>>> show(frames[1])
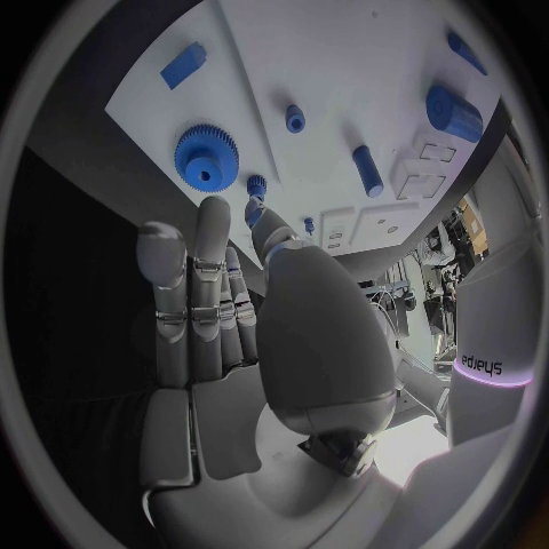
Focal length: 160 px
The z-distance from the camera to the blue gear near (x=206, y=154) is 4 inches.
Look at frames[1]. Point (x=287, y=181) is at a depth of 6 inches.
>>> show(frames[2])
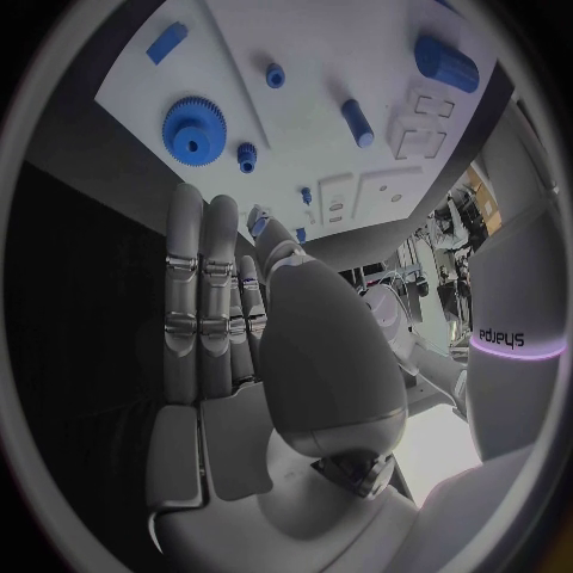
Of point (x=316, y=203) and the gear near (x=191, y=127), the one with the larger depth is point (x=316, y=203).
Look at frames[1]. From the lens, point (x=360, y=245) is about 12 inches away.
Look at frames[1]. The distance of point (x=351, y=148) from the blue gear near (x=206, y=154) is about 5 inches.
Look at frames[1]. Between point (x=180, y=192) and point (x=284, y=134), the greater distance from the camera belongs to point (x=180, y=192).
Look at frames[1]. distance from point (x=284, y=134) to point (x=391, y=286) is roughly 62 inches
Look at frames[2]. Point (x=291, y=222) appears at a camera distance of 12 inches.
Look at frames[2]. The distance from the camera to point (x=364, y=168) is 7 inches.
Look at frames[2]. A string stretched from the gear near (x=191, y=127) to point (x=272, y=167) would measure 4 inches.
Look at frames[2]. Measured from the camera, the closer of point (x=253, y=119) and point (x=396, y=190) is point (x=253, y=119).
